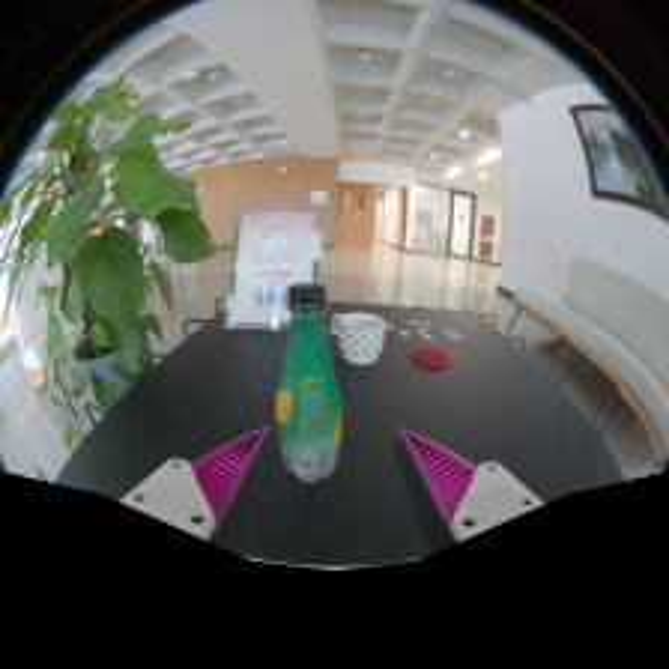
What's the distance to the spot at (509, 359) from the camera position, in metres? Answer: 0.549
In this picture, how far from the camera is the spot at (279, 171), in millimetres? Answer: 6430
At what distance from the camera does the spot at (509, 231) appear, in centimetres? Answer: 278.9
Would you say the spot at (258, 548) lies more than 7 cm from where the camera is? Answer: yes
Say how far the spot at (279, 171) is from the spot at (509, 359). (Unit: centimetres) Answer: 785.7
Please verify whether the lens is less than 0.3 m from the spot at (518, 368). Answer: no
